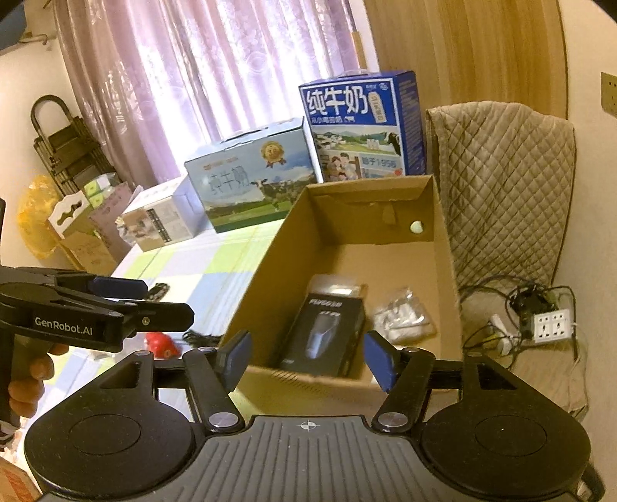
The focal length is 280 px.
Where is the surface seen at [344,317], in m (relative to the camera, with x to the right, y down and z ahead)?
(0.045, 0.062, 0.354)

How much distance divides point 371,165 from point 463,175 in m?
0.225

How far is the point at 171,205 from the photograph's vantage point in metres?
0.641

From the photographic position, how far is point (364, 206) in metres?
0.466

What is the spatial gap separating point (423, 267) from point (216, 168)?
0.458 metres

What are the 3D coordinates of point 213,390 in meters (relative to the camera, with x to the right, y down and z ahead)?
(-0.025, 0.032, 0.069)

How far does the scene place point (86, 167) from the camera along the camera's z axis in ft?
4.918

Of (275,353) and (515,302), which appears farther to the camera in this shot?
(515,302)

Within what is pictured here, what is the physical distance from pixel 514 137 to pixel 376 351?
657 mm

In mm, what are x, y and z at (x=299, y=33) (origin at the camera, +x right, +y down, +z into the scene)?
(-40, -1112, 1044)

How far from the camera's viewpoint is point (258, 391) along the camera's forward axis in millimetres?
260

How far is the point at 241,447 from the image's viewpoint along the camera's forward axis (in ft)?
0.158

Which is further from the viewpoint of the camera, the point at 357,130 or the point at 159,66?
the point at 159,66

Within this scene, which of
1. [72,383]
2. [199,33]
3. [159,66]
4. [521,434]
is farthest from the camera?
[159,66]

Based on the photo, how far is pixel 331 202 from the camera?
0.477 m

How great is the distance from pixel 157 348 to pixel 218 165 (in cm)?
38.8

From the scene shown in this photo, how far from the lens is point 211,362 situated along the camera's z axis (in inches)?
3.68

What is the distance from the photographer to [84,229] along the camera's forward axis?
1074mm

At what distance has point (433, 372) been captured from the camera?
8.3cm

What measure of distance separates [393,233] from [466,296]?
43.6 cm

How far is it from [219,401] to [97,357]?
23.43 inches

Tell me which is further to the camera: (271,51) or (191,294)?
(271,51)

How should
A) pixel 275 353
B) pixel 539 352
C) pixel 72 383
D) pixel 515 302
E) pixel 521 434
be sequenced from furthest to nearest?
pixel 515 302 → pixel 539 352 → pixel 72 383 → pixel 275 353 → pixel 521 434
